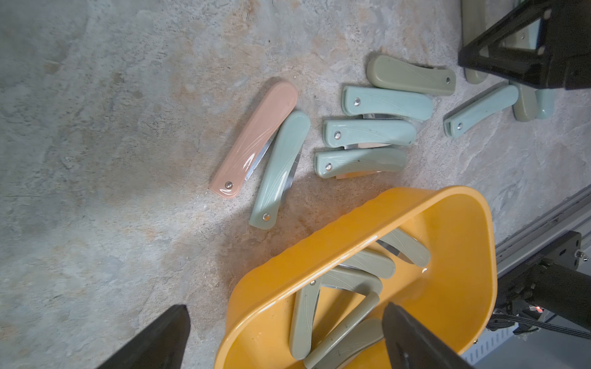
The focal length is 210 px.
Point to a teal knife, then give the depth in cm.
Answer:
[280,169], 17.1 cm

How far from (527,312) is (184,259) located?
47.7 cm

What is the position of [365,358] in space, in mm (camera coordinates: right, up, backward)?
(72, -169, -213)

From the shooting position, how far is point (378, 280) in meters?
0.220

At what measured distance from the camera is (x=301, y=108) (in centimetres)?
17.7

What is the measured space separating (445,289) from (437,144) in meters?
0.148

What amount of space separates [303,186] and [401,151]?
103 millimetres

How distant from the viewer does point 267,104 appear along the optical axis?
0.516 feet

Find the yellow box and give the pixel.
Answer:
[352, 220]

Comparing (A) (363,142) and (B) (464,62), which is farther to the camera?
(B) (464,62)

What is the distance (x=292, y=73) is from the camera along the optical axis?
0.169m

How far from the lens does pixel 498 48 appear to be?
19.4 centimetres

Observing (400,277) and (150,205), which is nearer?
(150,205)

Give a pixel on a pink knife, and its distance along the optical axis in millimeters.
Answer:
(254, 140), 158 millimeters

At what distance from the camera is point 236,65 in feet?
0.512

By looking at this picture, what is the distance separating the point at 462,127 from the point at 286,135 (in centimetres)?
19.7

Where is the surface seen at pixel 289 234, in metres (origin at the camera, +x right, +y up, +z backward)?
(-0.006, -0.044, -0.193)

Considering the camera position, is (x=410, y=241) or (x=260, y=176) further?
(x=410, y=241)

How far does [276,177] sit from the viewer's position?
171mm

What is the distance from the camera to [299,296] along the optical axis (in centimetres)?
18.9
